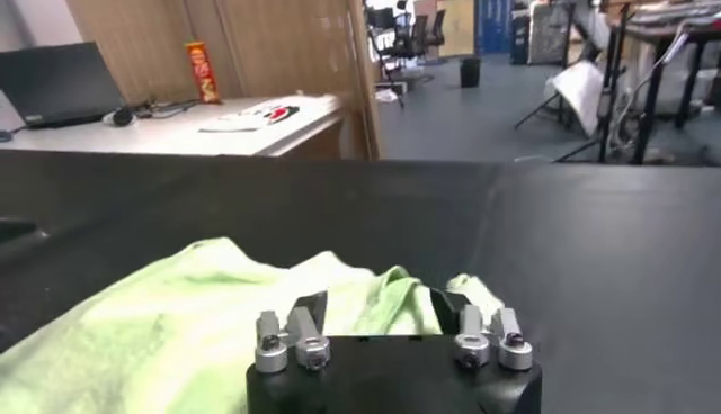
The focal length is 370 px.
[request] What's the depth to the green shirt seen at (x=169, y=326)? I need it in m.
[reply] 0.257 meters
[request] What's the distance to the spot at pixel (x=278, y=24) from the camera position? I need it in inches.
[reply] 53.6 inches
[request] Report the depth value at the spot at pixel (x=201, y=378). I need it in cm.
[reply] 23.7 centimeters
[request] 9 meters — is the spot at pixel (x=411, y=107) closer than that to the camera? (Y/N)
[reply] Y
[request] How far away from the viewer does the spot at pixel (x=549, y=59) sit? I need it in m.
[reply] 5.372 meters
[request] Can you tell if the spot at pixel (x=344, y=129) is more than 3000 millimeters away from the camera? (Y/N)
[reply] N
